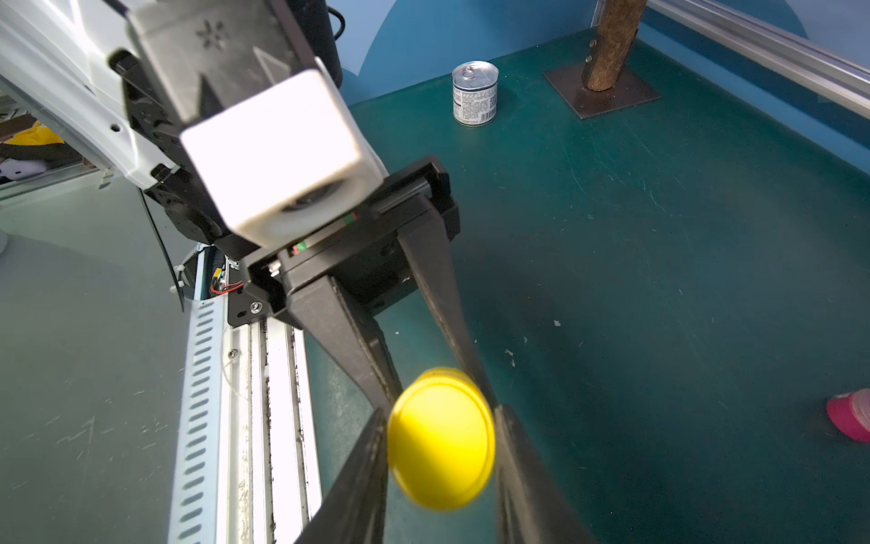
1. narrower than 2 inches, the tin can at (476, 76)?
no
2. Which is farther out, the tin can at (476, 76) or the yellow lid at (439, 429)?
the tin can
